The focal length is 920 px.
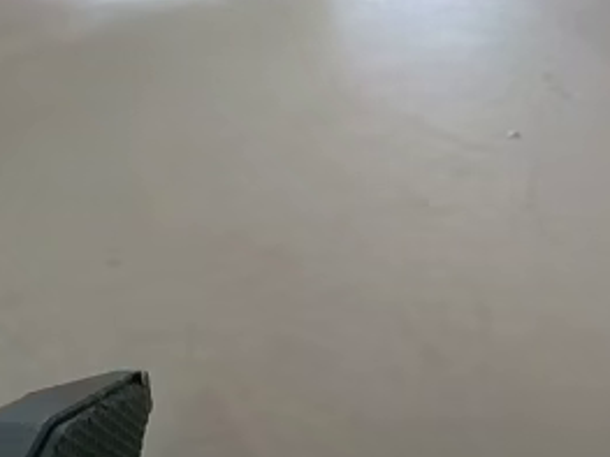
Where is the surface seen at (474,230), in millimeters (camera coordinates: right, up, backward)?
(29, -1, -156)

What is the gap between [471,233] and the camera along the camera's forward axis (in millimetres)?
155

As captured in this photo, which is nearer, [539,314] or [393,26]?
[539,314]

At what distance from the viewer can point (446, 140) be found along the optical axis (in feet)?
0.582

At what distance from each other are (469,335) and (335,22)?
0.102m

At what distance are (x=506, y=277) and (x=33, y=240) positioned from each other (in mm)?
79

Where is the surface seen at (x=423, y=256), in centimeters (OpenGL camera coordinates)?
(2.0, -0.5, -15.2)

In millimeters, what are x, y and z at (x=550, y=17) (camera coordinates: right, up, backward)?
(57, 49, -217)

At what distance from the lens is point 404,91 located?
191 millimetres

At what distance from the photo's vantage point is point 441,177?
0.168 metres

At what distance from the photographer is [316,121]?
184 mm

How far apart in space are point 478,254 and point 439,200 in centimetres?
1.6

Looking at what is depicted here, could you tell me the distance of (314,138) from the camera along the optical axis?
0.179m

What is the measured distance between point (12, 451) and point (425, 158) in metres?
0.114

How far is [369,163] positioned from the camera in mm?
172

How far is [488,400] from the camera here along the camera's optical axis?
126mm

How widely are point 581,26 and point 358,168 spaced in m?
0.076

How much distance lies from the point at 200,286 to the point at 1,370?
0.107 feet

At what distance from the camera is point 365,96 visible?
0.191m
